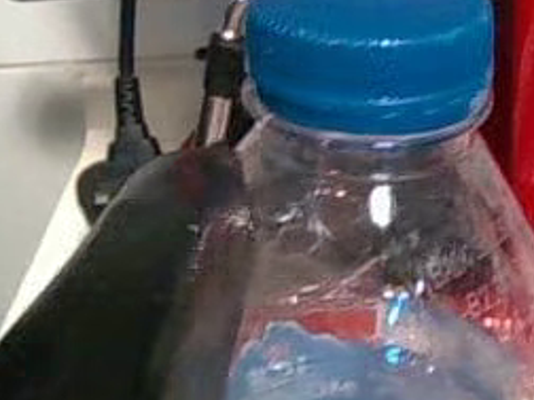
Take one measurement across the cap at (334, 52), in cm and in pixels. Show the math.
Actual span ≈ 3.0 cm
Edge pixels: (246, 52), (492, 52)
Span in pixels = 492 - 246 = 246 px
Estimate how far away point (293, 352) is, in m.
0.110
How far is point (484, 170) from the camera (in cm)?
11.6
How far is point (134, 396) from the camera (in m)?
0.061
